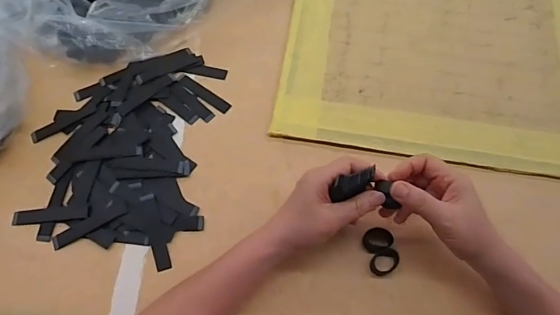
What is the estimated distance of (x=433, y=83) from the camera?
0.584 m

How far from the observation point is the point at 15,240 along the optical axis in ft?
1.541

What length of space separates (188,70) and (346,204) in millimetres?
319

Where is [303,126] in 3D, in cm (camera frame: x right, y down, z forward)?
(3.2, -4.3, 54.5)

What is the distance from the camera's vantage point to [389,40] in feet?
1.987

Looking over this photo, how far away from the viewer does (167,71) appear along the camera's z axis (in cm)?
58.1

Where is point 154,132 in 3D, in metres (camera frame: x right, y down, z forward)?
(-0.170, -0.034, 0.538)

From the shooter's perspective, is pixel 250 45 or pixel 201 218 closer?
pixel 201 218

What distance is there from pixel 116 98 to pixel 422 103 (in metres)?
0.428

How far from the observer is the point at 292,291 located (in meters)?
0.446

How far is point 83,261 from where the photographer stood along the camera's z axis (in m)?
0.462

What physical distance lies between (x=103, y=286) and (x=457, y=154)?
1.518 ft

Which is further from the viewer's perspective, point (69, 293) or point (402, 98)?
point (402, 98)

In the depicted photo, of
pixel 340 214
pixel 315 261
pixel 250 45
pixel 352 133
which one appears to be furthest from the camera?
pixel 250 45

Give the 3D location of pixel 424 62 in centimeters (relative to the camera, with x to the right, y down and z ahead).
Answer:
(21.5, -14.1, 59.7)

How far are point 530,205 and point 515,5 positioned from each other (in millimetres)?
334

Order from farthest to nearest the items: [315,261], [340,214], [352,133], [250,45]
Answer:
[250,45]
[352,133]
[315,261]
[340,214]

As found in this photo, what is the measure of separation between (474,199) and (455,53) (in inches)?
10.61

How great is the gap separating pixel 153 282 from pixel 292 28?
0.409 meters

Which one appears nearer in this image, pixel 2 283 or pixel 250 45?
pixel 2 283

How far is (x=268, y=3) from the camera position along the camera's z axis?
24.42 inches

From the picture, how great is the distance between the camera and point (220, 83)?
57.9 cm

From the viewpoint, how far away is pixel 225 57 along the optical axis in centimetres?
59.6
